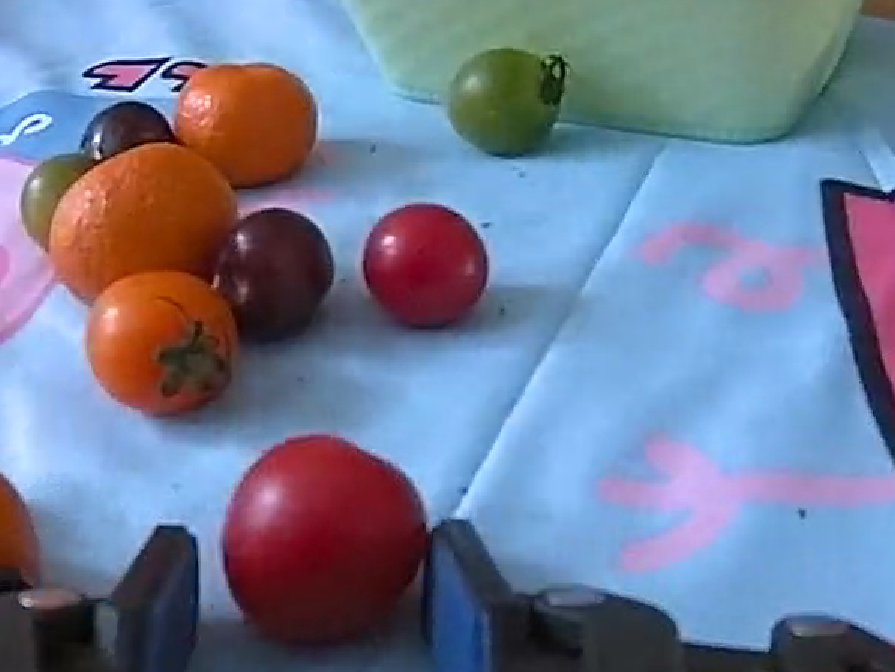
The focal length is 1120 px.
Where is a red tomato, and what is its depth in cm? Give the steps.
Pixel: (323, 537)
Opposite edges: (269, 641), (369, 451)
Size in the image = √((369 - 269)² + (641 - 451)²) = 215 px
True size ≈ 2.9 cm
Depth = focal length × true size / size in the image = 1120 × 2.9 / 215 = 15.1 cm
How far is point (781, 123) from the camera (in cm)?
28.1
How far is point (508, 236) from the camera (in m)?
0.255
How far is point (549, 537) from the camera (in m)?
0.170
